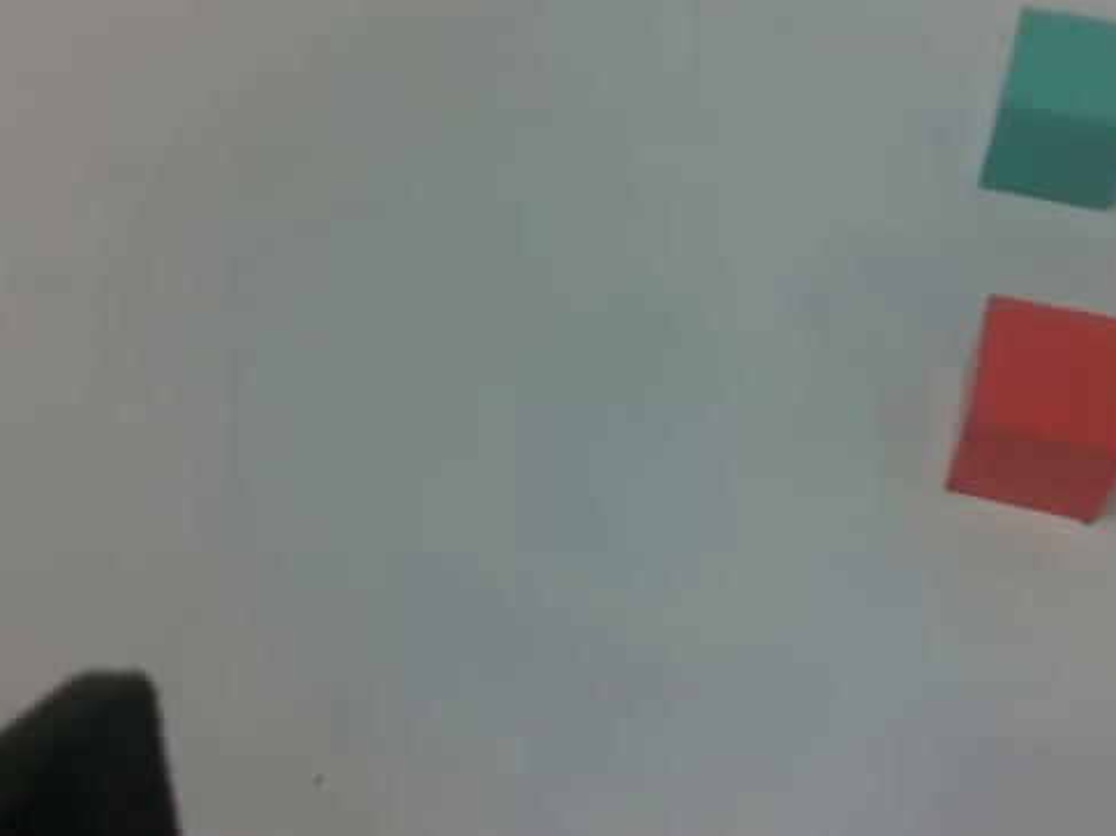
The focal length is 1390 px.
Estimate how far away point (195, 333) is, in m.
0.41
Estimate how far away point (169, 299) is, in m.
0.42
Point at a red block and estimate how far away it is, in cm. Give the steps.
Pixel: (1054, 389)
Edges: (1030, 506), (1074, 310)
Apparent size = √((1074 − 1030)² + (506 − 310)²) = 201 px
Actual size ≈ 5.2 cm
Depth = focal length × actual size ÷ apparent size = 1390 × 5.2 ÷ 201 = 36.0 cm
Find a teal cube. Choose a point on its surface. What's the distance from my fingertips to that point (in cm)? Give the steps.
Where the fingertips would meet: pixel (675, 733), depth ≈ 12.0 cm
Teal cube: pixel (1070, 118), depth ≈ 40.7 cm
Ahead = object depth − fingertip depth = 40.7 − 12.0 = 28.7 cm
Right of the fingertips ≈ 12.6 cm
Down from the fingertips ≈ -10.5 cm
Straight-line distance = √(ahead² + right² + down²) = √(28.7² + 12.6² + (-10.5)²) = 33.1 cm
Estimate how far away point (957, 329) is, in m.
0.40
